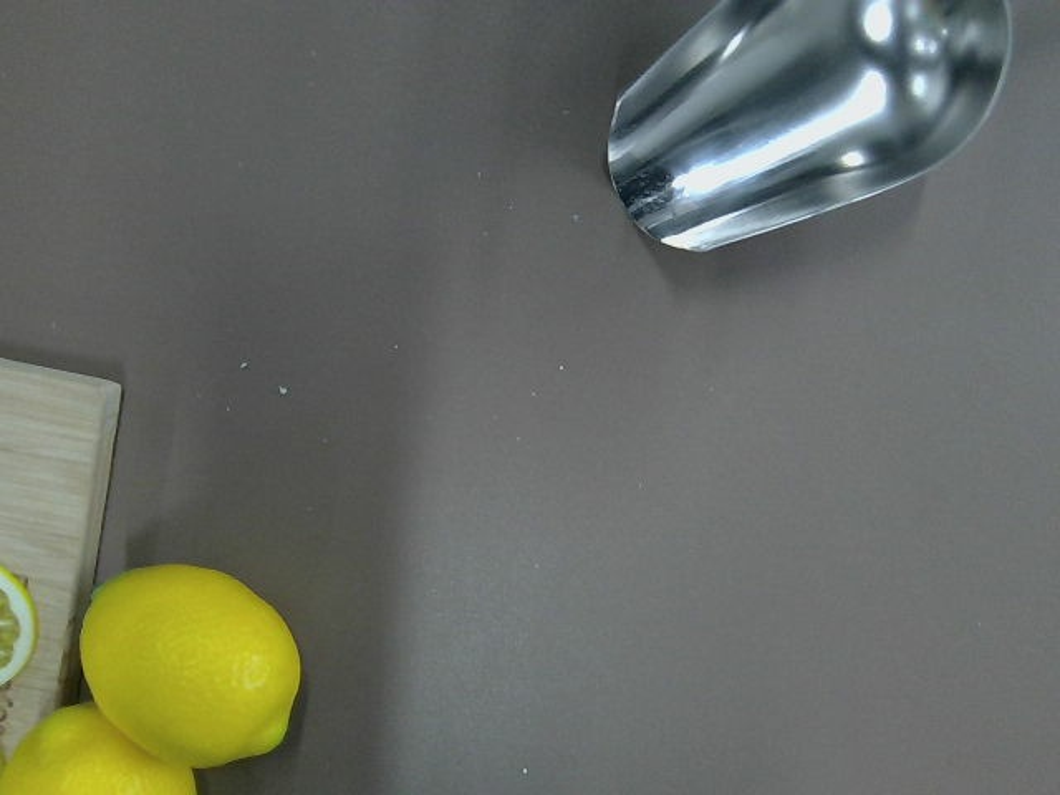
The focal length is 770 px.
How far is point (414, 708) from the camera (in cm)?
34.2
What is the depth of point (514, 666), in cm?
34.1
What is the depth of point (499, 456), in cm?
33.3
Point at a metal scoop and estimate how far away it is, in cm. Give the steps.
Location: (789, 108)
Edge pixels: (611, 125), (979, 125)
Size in the image = 979 - 611 = 368 px
Physical size ≈ 13.7 cm
Depth = focal length * physical size / size in the image = 770 * 13.7 / 368 = 28.7 cm
